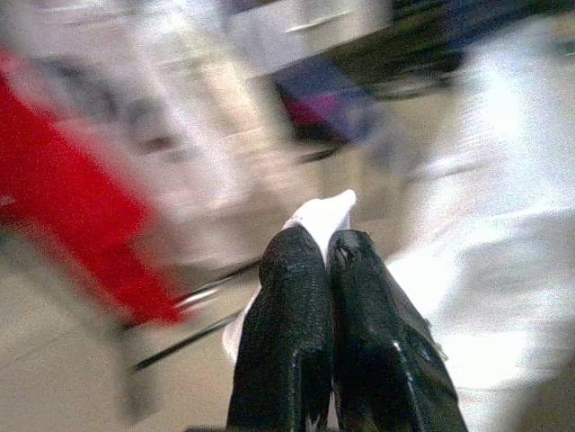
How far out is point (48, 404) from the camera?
0.827m

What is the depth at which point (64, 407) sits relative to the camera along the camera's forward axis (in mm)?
819

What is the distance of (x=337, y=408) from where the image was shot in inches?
2.71

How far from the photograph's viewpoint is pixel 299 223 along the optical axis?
0.096 metres

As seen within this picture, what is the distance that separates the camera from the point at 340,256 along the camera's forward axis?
7.8 cm

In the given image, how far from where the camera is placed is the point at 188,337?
85.6 cm

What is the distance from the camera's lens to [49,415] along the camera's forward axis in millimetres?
816

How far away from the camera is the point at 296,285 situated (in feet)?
0.221
